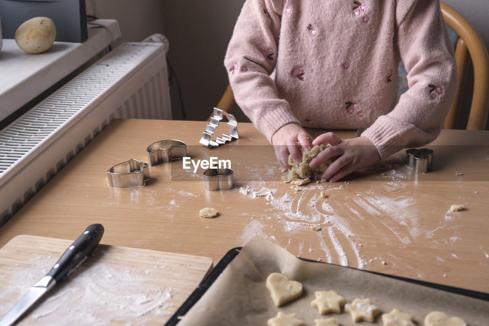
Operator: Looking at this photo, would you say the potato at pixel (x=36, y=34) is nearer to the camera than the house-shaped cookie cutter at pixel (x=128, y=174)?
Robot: no
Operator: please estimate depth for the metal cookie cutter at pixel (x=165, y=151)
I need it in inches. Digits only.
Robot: 42.8
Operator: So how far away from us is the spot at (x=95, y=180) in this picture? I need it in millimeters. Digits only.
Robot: 1035
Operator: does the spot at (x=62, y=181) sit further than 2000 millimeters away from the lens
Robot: no
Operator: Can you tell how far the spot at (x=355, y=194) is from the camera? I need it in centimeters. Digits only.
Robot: 97.7
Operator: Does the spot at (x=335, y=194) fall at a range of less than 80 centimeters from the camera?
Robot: no
